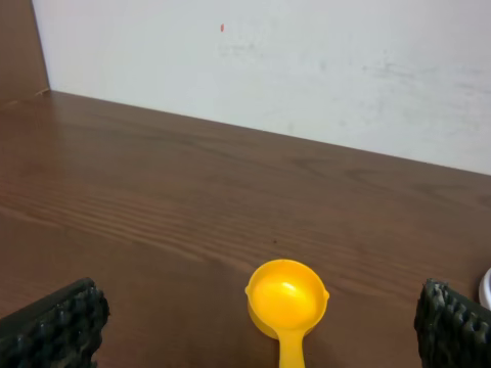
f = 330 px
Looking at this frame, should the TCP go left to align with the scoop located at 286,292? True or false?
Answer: False.
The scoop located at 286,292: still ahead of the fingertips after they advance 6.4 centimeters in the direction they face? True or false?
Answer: True.
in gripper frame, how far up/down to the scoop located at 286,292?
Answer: Down: 14.8 centimeters.
